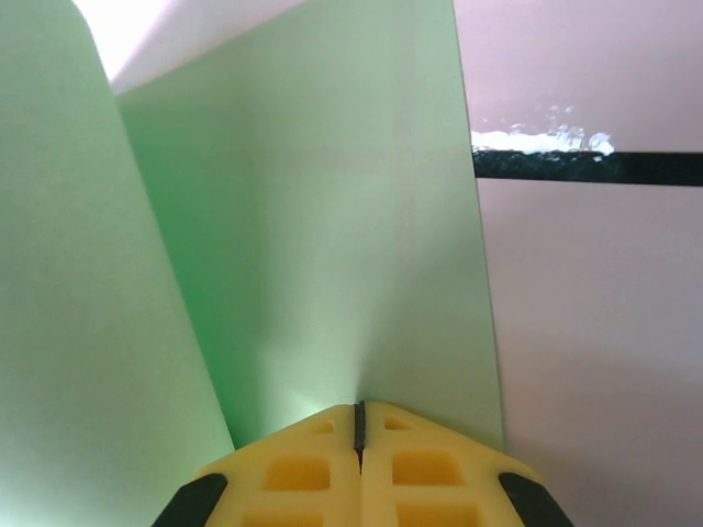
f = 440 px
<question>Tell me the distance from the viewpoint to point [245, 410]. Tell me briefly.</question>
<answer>The camera sees point [245, 410] at a depth of 124 mm.</answer>
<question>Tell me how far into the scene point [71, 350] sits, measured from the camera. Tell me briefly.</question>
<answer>The z-distance from the camera to point [71, 350] is 78 mm.</answer>
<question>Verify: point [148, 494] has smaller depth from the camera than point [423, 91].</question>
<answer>no</answer>
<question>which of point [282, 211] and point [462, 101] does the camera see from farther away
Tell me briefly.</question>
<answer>Looking at point [282, 211] and point [462, 101], the one further back is point [282, 211].</answer>
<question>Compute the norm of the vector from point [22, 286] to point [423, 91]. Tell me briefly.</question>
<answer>Taking depth into account, point [22, 286] and point [423, 91] are 71 mm apart.</answer>
